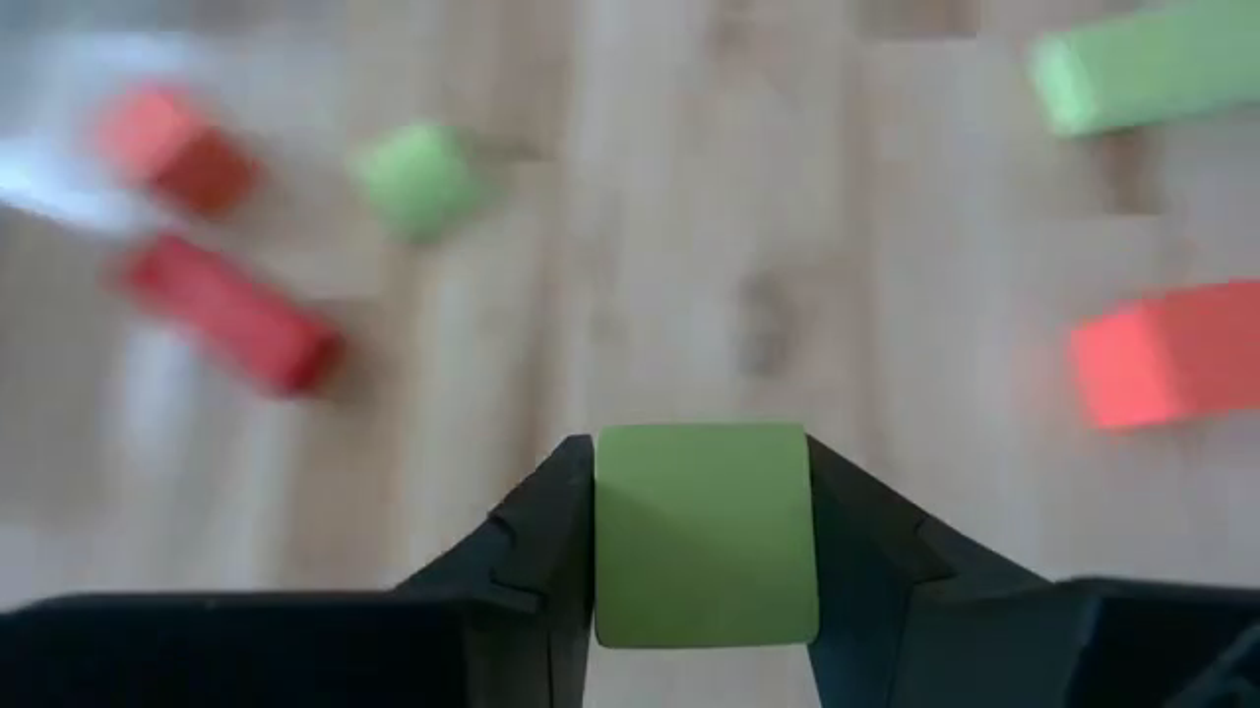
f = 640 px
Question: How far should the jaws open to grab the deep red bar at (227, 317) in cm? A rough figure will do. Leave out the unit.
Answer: 3

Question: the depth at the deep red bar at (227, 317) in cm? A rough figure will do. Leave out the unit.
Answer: 20

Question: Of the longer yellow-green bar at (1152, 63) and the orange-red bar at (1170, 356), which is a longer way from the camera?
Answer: longer yellow-green bar

